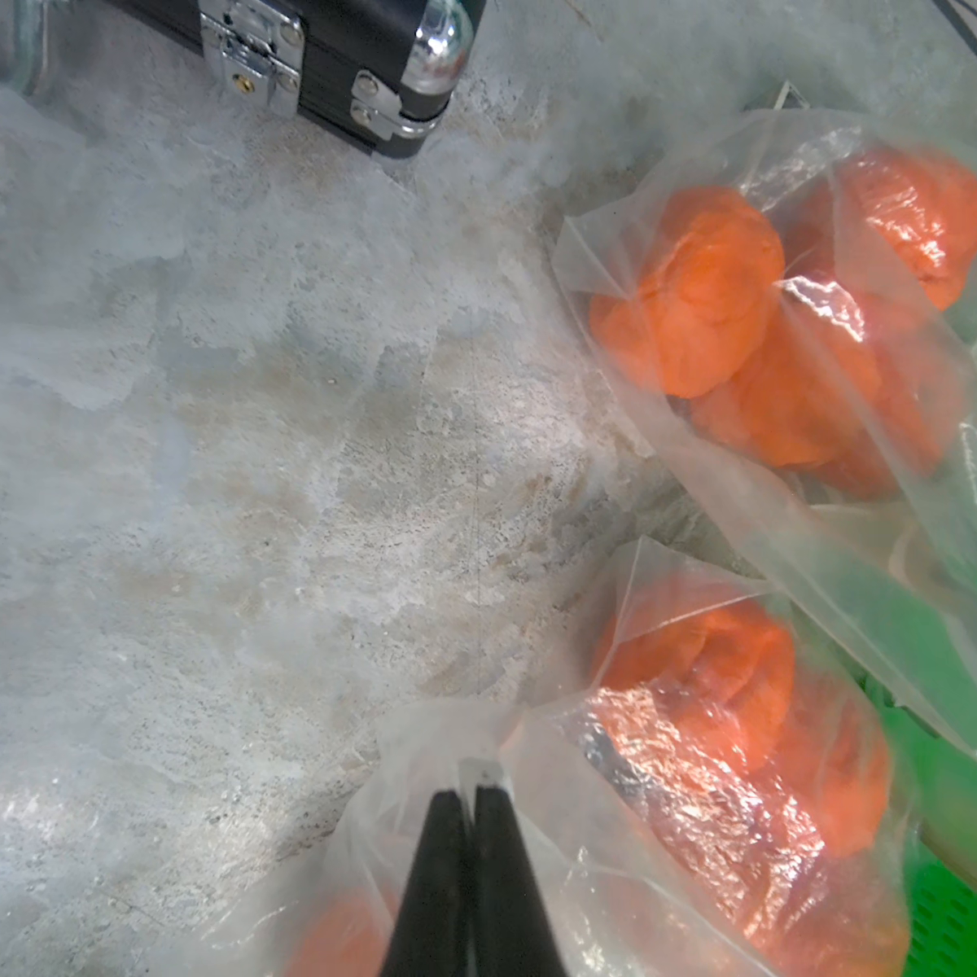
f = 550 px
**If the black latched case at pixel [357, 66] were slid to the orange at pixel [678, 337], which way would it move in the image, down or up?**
Down.

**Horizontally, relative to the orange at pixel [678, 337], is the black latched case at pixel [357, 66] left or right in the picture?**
Left.

